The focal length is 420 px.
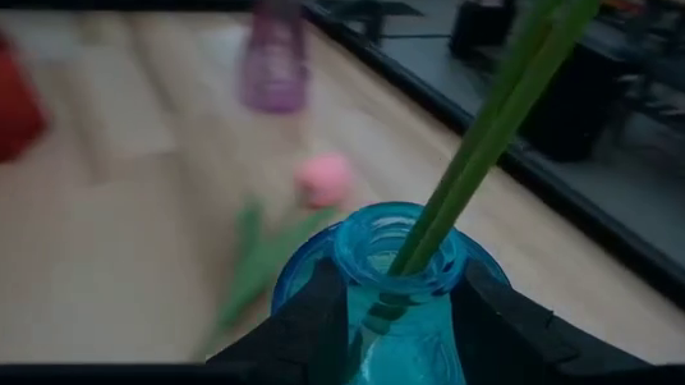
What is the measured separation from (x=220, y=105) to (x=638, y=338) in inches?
14.66

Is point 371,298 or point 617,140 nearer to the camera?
point 371,298

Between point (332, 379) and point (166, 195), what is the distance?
0.239m

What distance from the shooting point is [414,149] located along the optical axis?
0.384 metres

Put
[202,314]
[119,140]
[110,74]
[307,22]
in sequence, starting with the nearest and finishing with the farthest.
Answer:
[202,314]
[119,140]
[110,74]
[307,22]

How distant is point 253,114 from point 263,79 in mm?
33

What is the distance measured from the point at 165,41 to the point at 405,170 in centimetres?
32.0

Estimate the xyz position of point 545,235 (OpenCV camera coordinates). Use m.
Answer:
(0.159, 0.034, 0.315)

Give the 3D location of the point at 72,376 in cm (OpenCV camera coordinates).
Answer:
(-2.3, 1.6, 3.5)

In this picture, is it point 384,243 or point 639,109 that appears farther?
point 639,109

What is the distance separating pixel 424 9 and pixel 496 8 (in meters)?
1.141

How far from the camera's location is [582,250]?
30.8cm

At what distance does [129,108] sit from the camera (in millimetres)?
362

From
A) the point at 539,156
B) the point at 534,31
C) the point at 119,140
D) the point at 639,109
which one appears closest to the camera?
the point at 534,31

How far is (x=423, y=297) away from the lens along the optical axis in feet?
0.300

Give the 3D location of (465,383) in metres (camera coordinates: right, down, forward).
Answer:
(0.029, 0.045, 0.095)

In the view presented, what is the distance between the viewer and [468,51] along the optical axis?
3.014 meters

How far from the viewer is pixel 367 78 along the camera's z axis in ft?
1.615

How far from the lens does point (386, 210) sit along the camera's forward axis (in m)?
0.118

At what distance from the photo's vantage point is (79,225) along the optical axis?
253mm

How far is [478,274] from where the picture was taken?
0.094 meters

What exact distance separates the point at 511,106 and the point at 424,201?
254 millimetres

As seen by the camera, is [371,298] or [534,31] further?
[371,298]
